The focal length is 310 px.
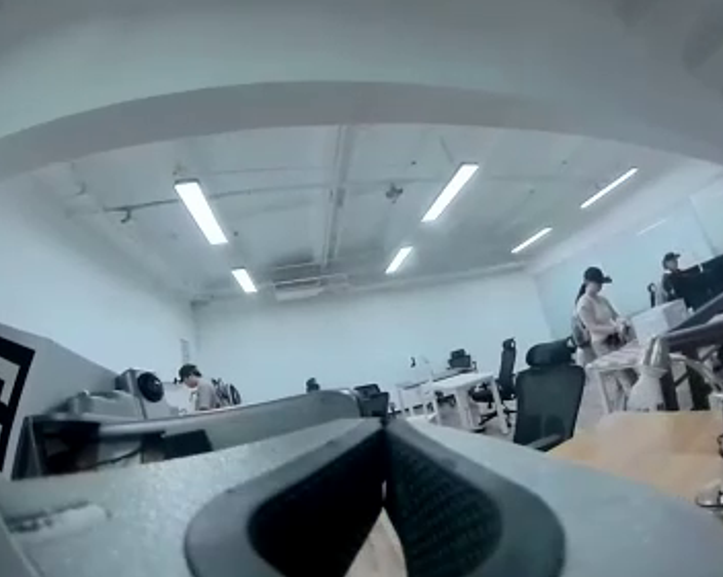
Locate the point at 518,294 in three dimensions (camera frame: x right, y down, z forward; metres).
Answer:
(3.207, 0.162, 5.886)

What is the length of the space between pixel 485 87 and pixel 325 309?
501.0 centimetres

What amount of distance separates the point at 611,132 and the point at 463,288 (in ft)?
15.138

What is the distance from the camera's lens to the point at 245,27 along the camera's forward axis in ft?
3.031

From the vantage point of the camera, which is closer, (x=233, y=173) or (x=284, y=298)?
(x=233, y=173)

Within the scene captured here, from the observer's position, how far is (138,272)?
4042 millimetres

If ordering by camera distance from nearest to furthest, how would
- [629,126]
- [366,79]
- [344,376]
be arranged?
[366,79], [629,126], [344,376]

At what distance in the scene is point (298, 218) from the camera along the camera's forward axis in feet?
13.781

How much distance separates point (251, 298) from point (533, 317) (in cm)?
560.7

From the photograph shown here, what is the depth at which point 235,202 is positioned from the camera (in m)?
3.462

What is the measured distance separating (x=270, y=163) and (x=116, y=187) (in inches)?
64.48

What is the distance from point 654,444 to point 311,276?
17.804 ft

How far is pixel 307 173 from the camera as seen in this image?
10.820 ft

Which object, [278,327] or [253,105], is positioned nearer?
[253,105]

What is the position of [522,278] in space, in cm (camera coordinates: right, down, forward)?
(333.7, -17.8, 592.9)

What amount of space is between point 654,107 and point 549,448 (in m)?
2.231

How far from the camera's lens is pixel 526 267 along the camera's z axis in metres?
6.021

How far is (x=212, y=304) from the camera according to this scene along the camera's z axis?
220.85 inches

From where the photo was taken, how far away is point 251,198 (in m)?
3.490

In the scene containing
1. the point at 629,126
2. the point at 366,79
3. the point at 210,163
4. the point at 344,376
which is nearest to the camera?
the point at 366,79

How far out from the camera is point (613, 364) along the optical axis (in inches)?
77.43

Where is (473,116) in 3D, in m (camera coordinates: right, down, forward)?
(0.479, -0.747, 1.168)
